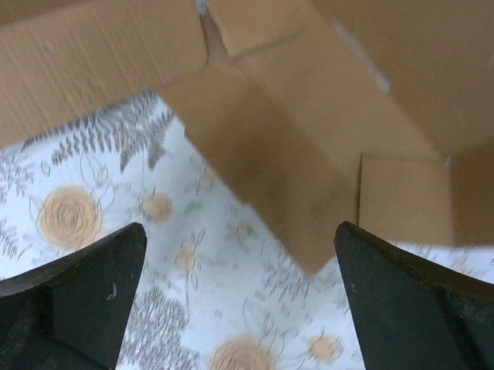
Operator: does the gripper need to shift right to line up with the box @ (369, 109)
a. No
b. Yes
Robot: b
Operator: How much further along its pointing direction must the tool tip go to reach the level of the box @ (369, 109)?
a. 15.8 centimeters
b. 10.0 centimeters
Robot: b
